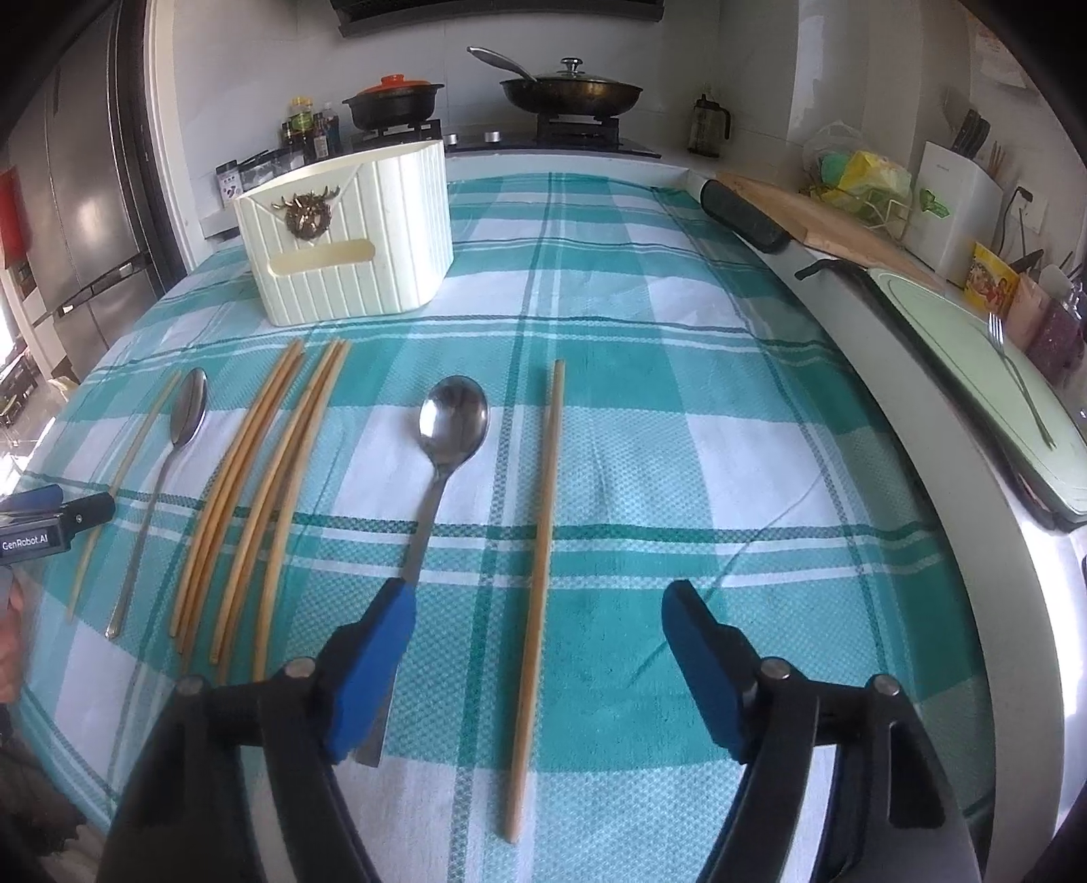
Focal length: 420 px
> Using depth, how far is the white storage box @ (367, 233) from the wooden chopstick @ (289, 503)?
It's about 19.4 cm.
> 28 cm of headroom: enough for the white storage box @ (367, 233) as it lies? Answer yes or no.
Yes.
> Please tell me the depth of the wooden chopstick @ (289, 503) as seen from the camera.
It's about 17.6 cm away.
